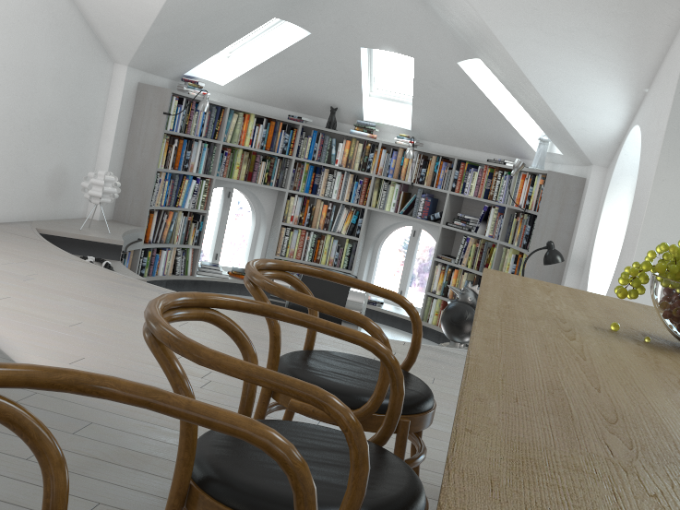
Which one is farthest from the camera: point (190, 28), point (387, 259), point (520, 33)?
point (387, 259)

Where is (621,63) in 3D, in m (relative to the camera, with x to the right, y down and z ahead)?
(1.92, -1.31, 5.48)

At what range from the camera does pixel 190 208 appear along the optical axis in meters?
8.69

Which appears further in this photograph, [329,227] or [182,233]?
[329,227]

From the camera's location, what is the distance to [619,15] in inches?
198

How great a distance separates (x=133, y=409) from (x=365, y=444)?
195cm

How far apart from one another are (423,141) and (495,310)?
25.7 ft

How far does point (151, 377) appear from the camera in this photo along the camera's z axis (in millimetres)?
3481

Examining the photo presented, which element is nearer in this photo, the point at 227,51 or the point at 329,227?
the point at 227,51

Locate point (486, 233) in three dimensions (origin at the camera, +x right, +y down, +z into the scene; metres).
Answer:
(1.56, -0.23, 8.60)

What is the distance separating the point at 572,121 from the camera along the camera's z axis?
6.37 metres

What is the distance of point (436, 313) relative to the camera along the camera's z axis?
9.05 metres

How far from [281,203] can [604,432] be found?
850cm

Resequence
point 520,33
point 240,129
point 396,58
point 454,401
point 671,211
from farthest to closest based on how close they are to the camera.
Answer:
point 396,58, point 240,129, point 520,33, point 671,211, point 454,401

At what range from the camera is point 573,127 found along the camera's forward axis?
21.2ft

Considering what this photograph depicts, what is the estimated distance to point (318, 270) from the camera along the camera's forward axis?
253 cm

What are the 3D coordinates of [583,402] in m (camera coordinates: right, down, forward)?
(0.35, 0.21, 1.15)

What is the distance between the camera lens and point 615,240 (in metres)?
6.68

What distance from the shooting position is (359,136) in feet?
30.7

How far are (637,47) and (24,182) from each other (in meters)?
4.80

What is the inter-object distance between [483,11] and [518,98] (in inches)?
83.9

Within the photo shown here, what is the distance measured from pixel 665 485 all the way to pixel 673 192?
4.25m
